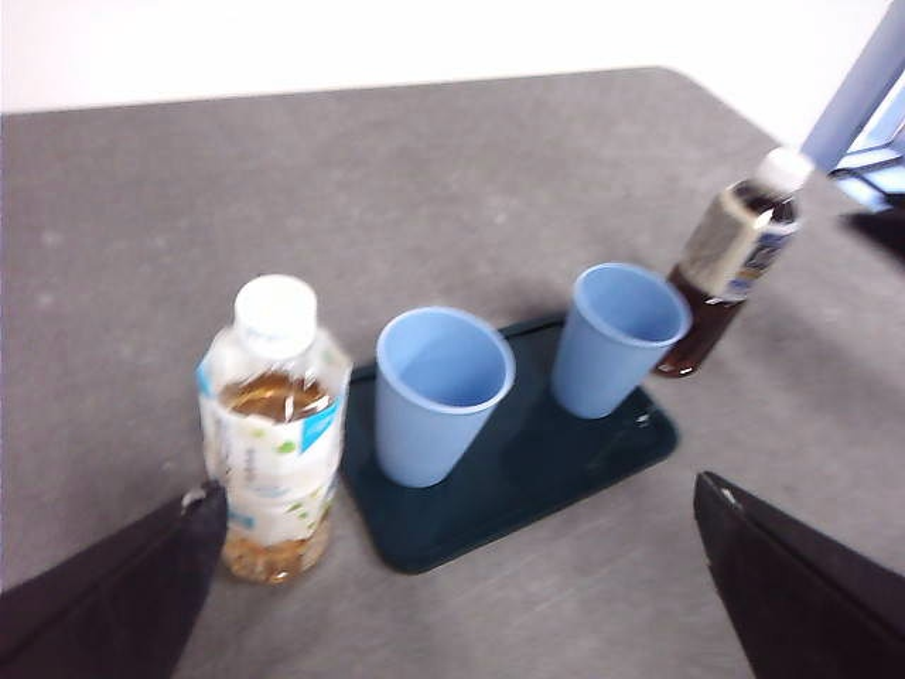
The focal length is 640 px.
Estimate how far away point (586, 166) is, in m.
0.816
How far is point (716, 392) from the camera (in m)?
0.584
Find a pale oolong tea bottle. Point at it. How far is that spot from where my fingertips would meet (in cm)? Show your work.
Where the fingertips would meet: at (468, 495), depth ≈ 12.3 cm
Pale oolong tea bottle: at (276, 426), depth ≈ 26.7 cm
Forward = object depth - fingertip depth = 26.7 - 12.3 = 14.4 cm
Right of the fingertips ≈ -7.9 cm
Down from the fingertips ≈ 0.6 cm
Distance = √(forward² + right² + down²) = √(14.4² + (-7.9)² + 0.6²) = 16.4 cm
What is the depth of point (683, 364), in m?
0.568
